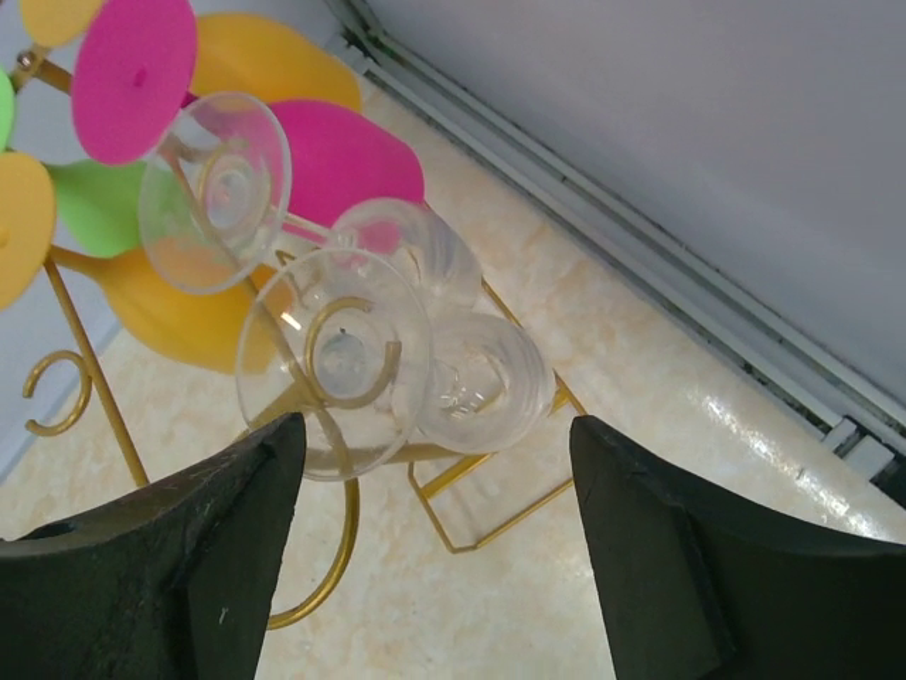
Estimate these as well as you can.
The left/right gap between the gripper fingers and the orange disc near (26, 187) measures 17.9 centimetres left.
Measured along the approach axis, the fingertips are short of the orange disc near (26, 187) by 12.3 centimetres.
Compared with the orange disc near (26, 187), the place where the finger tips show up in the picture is lower.
